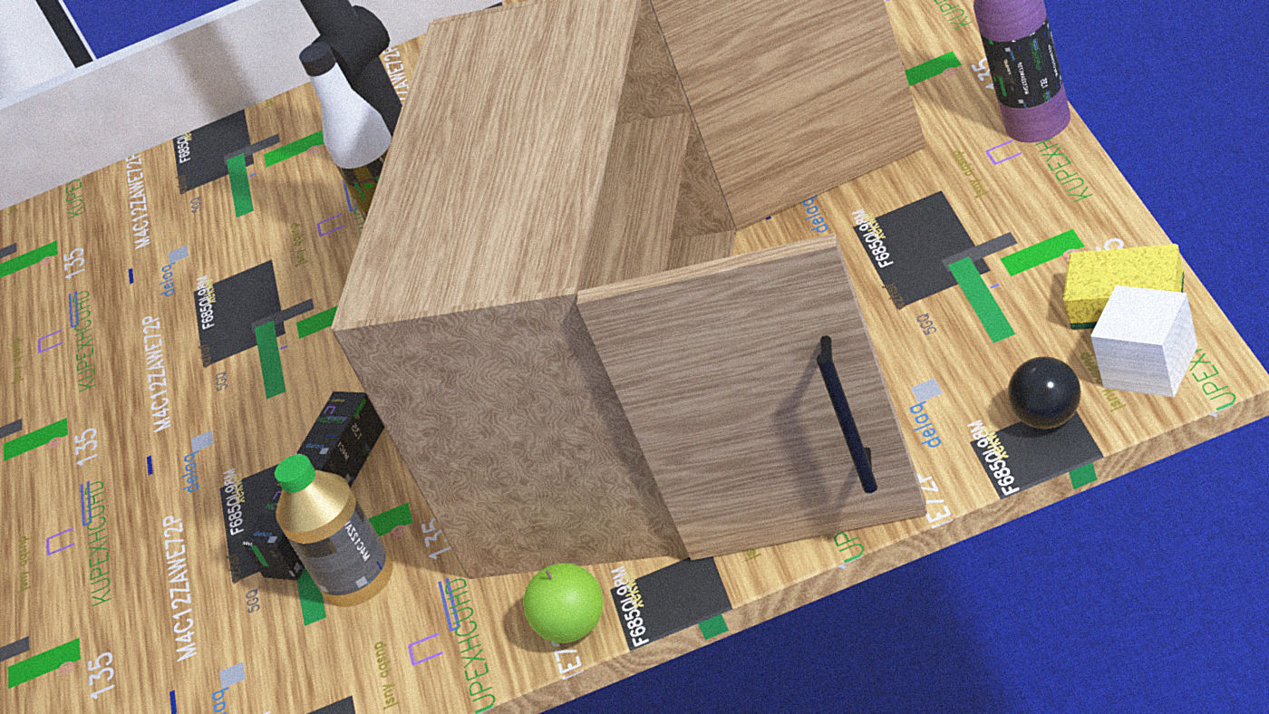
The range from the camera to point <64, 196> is 2.51 m.
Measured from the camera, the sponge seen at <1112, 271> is 1.84 m away.
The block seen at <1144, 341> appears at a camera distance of 1.74 m.
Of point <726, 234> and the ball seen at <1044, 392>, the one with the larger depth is point <726, 234>.
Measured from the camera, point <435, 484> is 1.79 m away.
